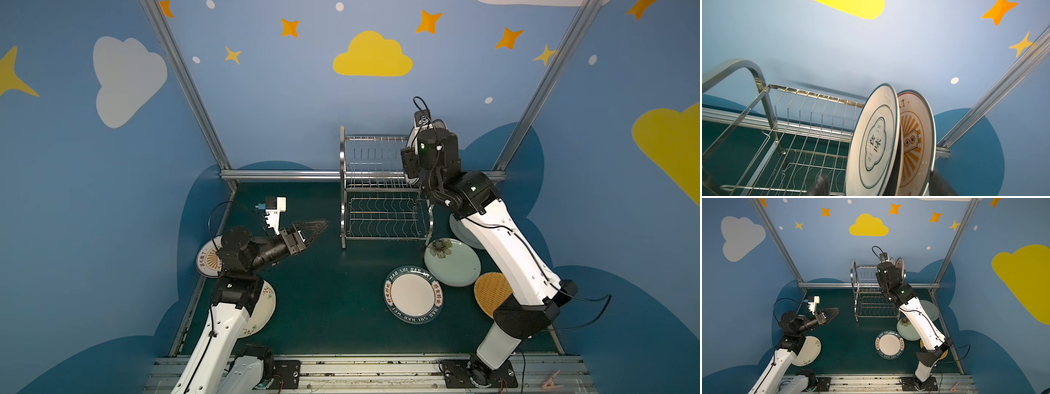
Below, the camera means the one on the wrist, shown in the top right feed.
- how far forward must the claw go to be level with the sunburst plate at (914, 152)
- Estimated 3.8 inches.
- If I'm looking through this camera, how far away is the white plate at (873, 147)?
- The white plate at (873, 147) sits about 9.9 inches away.
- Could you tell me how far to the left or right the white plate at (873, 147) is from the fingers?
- Estimate: 0.1 inches to the left.
